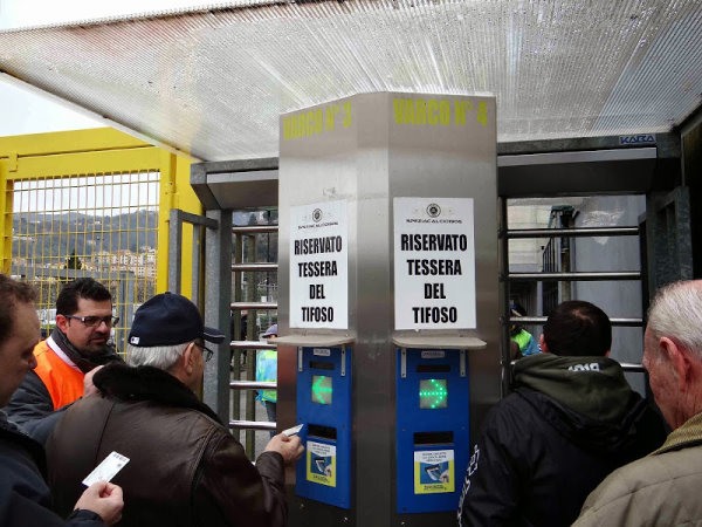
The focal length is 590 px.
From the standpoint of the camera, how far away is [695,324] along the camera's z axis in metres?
1.35

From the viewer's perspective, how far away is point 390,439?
2992 millimetres

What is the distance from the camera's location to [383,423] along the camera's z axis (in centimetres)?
300

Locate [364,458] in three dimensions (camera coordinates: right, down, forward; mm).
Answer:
(70, 1008, 3037)

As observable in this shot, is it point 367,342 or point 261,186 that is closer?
point 367,342

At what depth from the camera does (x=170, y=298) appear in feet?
7.44

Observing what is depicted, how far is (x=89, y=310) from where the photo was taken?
3.30 m

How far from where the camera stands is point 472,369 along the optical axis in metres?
3.07

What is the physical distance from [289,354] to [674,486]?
240cm

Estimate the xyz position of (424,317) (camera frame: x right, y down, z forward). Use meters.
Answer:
(0.38, 0.28, 3.03)

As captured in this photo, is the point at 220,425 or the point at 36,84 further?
the point at 36,84

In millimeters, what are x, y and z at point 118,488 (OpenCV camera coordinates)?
(-678, 658, 1714)

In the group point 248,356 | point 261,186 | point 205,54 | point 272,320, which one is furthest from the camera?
point 272,320

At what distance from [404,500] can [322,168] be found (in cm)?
181

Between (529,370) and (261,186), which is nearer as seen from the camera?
(529,370)

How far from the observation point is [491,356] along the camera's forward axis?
3.09 metres

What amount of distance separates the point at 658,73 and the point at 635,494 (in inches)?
101

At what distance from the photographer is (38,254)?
5.39 meters

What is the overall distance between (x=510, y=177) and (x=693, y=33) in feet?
4.74

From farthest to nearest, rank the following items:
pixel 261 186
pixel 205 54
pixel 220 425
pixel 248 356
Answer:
1. pixel 248 356
2. pixel 261 186
3. pixel 205 54
4. pixel 220 425

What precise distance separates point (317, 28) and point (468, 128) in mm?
975

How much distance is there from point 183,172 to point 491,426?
3588mm

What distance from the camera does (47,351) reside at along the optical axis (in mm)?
3215
